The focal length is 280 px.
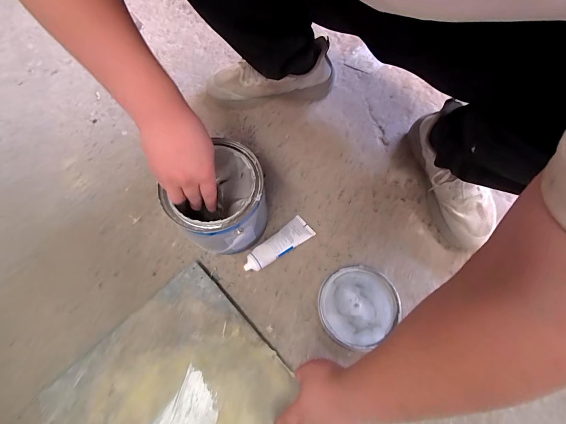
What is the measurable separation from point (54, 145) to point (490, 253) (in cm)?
79.5

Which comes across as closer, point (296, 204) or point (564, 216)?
point (564, 216)

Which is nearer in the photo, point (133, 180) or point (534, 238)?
point (534, 238)

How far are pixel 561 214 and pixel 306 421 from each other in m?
0.371

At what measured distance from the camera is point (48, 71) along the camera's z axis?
69.4 centimetres

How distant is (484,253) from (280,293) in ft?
1.240

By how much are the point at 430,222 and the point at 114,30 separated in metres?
0.580

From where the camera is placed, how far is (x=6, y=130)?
25.12 inches

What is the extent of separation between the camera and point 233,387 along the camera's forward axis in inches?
18.19

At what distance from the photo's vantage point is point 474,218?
0.518 m

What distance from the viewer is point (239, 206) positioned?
492 millimetres

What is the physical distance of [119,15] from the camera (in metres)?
0.287

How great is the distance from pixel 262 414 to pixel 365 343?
0.200 m

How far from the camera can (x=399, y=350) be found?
0.784ft

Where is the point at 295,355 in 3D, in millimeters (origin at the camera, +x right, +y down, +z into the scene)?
(22, 248, 488)

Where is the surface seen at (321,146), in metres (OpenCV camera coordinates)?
(0.085, -0.146, 0.626)

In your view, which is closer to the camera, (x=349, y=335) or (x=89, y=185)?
(x=349, y=335)

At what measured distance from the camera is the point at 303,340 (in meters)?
0.498

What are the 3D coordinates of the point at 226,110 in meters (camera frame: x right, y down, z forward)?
(-0.133, -0.238, 0.663)

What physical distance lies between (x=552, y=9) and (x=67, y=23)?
0.379 m

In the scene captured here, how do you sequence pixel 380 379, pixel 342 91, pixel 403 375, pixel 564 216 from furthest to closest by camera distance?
pixel 342 91 → pixel 380 379 → pixel 403 375 → pixel 564 216

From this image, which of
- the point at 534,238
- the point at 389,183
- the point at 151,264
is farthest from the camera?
the point at 389,183

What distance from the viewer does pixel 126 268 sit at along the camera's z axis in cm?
53.5
